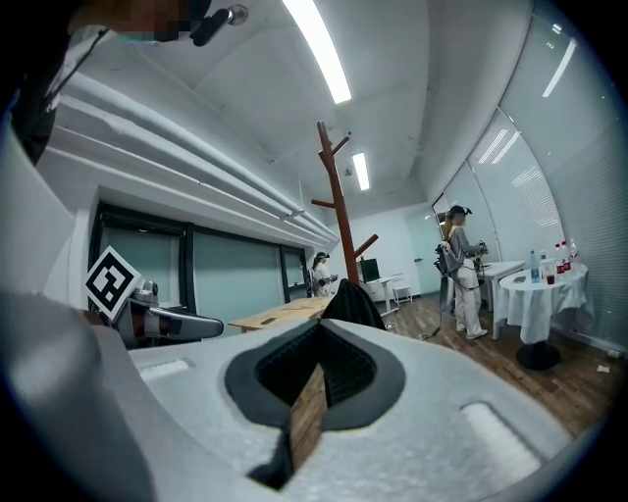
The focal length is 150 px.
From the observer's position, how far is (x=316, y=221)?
267.3cm

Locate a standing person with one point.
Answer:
[461, 269]

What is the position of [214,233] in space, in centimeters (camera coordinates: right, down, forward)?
(-130.5, -18.9, 169.5)

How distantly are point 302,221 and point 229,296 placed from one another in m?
1.645

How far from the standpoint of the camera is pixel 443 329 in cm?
165.0

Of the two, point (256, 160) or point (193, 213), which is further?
point (256, 160)

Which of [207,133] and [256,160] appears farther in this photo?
[256,160]

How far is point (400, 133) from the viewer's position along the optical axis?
2370 millimetres

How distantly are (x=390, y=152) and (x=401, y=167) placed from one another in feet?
2.670

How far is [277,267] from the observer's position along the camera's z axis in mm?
2802

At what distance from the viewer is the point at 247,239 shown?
2.208 m

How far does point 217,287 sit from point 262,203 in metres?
1.203

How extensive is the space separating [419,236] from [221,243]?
14.995 ft

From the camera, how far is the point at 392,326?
7.758ft

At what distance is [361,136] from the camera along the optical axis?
2.453 metres

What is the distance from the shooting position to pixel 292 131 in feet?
7.057

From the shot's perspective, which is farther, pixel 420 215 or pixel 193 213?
pixel 420 215

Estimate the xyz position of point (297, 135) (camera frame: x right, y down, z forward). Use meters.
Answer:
(-0.315, -1.993, 2.246)
